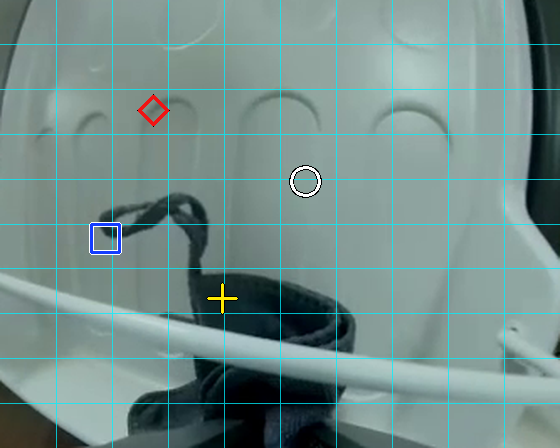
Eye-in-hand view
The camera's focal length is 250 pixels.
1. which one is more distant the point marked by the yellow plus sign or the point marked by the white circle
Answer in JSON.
{"value": "point marked by the white circle"}
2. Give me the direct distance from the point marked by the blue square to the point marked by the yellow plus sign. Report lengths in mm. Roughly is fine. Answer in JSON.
{"value_mm": 115}
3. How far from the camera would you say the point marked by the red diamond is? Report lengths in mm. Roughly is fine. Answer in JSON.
{"value_mm": 138}
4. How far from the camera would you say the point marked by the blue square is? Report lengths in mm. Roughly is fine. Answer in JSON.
{"value_mm": 150}
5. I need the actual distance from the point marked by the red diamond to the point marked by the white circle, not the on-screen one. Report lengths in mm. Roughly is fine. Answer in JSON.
{"value_mm": 96}
